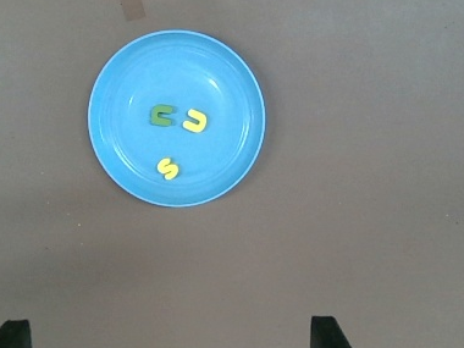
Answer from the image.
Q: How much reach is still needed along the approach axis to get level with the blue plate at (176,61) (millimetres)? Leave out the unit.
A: 387
